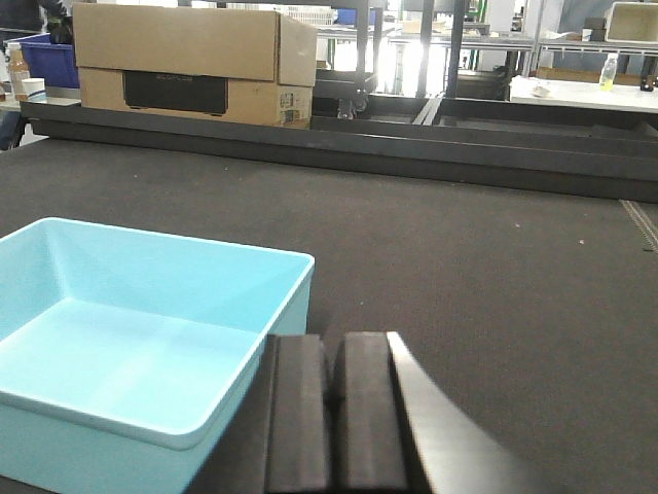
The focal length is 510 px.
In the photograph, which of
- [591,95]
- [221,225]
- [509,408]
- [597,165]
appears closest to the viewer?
[509,408]

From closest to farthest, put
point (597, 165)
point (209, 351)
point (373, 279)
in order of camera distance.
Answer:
point (209, 351) < point (373, 279) < point (597, 165)

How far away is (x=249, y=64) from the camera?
1.04m

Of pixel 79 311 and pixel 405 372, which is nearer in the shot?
pixel 405 372

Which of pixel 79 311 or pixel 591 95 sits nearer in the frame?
pixel 79 311

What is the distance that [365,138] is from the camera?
1008 millimetres

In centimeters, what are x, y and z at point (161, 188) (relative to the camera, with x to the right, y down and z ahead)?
(-30.6, -7.7, 93.3)

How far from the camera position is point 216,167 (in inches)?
41.12

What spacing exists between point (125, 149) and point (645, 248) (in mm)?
1020

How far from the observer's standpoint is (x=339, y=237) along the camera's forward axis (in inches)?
30.10

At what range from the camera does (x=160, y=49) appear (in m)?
1.07

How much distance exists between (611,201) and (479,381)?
58.7 centimetres

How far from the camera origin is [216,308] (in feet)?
1.80

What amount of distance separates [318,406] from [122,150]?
1164 mm

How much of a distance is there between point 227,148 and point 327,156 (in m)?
0.22

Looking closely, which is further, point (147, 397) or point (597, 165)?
point (597, 165)

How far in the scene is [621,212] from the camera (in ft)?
2.82

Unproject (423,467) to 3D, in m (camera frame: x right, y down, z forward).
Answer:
(0.013, 0.033, 0.071)

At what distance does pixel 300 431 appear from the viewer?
83mm

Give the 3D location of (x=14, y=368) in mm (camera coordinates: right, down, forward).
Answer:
(-301, 132, 491)

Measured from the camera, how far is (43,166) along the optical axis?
103.9 cm

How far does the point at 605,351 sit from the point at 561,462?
0.17 meters

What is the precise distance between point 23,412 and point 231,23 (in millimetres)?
868
